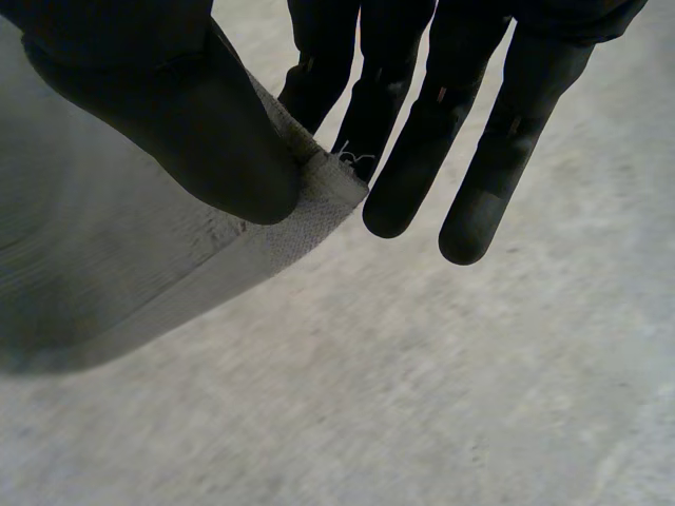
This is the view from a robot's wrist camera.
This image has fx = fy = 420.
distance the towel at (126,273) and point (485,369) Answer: 22.4 in
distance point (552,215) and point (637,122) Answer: 10.6 in
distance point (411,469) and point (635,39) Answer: 34.5 in
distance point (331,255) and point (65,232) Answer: 13.5 in
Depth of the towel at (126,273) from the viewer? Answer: 20.3 in
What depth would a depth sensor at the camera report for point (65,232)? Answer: 19.9 in
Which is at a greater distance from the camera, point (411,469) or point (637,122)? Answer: point (637,122)
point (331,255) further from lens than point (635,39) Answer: no
